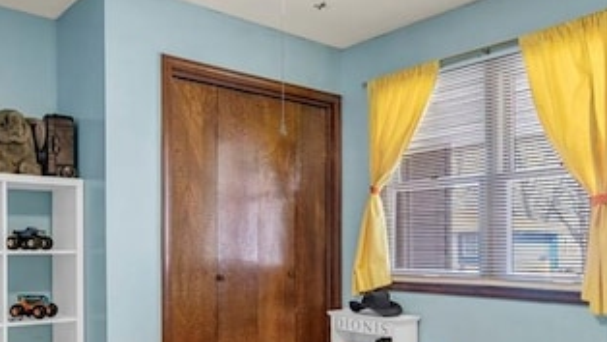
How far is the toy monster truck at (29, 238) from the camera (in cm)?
330.3
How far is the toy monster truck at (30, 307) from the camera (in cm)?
330.9
